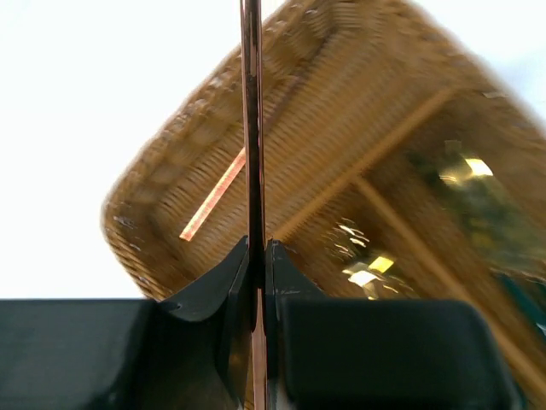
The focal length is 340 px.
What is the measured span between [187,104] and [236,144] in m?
0.060

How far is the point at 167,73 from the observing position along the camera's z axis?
0.334 metres

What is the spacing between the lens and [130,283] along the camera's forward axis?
0.343 m

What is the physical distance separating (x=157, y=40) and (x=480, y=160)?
1.043 ft

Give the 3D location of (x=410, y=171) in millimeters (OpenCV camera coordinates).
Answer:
(112, -30, 271)

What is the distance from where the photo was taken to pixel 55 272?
0.367 m

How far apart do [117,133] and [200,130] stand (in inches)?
4.76

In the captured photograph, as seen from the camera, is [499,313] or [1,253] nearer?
[499,313]

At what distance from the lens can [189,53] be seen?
1.076 feet

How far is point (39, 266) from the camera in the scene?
14.67 inches

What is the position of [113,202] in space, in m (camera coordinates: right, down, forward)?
(-0.135, -0.005, 0.281)

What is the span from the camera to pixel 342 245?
0.283 m

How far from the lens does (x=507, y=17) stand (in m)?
0.261

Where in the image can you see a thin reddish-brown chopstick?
(252, 128)

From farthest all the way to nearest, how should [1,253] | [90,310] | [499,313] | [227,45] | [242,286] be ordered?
[1,253]
[227,45]
[499,313]
[242,286]
[90,310]

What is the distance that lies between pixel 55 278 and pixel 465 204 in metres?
0.414

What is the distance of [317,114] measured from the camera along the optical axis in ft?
0.951

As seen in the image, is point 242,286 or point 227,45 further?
point 227,45
